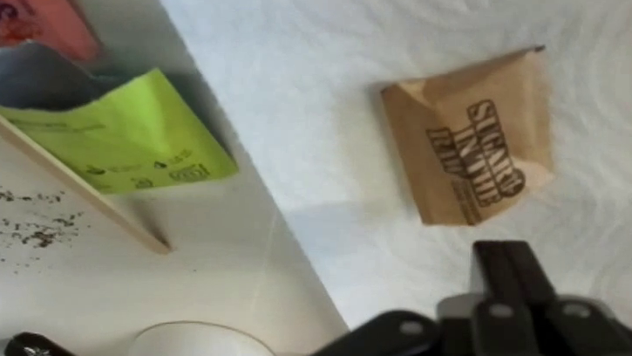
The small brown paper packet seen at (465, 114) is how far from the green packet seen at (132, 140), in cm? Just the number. 9.5
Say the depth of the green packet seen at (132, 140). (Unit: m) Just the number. 0.184
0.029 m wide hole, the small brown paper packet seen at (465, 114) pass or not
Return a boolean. False
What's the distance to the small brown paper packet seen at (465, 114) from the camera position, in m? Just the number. 0.178
